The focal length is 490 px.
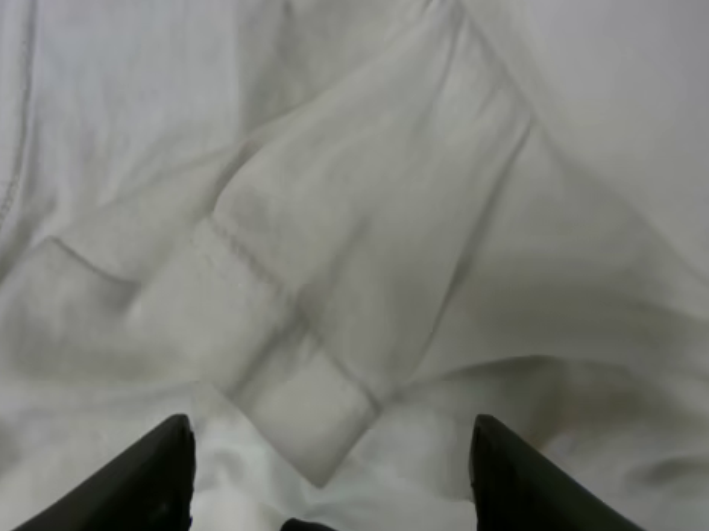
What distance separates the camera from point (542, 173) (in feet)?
0.45

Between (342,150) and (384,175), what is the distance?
0.043ft

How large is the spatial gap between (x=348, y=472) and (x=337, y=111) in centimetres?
10.7

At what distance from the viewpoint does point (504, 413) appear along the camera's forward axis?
0.15 m

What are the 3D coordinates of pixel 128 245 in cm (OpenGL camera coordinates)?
(-6.3, 0.6, -13.4)

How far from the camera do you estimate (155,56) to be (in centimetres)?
12.7

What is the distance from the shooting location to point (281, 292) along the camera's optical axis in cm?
13.7

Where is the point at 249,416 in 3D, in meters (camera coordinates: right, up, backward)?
(-0.031, -0.045, -0.145)

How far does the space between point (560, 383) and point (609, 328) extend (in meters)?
0.02

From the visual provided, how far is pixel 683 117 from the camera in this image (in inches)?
5.34

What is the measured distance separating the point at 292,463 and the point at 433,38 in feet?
0.42

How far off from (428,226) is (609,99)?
0.193 feet

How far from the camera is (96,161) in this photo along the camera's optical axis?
13.0 centimetres

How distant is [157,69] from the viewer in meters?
0.13

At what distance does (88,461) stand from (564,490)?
0.14 m

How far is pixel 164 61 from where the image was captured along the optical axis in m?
0.13

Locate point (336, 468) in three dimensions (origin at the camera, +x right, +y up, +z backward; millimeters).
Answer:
(-6, -62, -150)

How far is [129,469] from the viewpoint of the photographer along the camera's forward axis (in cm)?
6.9
